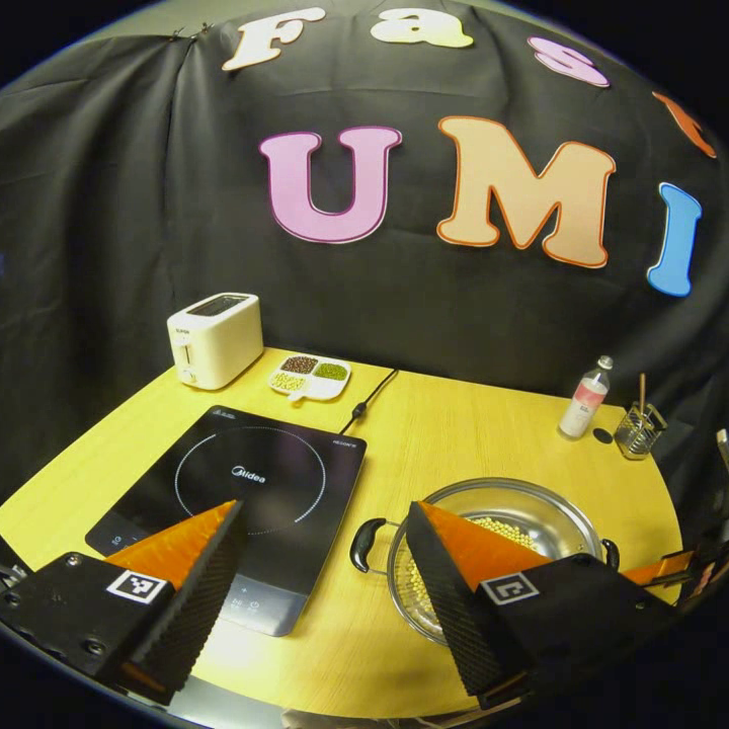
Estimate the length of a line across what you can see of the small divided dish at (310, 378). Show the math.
Physical span: about 15.2 cm
Edges: (274, 373), (346, 385)
Apparent span = sqrt((346 - 274)^2 + (385 - 373)^2) = 73 px
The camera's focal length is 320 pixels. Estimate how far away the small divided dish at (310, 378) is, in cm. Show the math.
Distance = focal length * physical span / apparent span = 320 * 15.2 / 73 = 66.6 cm
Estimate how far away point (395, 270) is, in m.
0.579
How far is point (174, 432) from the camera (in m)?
0.497
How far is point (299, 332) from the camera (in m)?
0.730
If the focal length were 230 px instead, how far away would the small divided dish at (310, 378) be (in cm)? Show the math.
Distance = focal length * physical span / apparent span = 230 * 15.2 / 73 = 47.9 cm
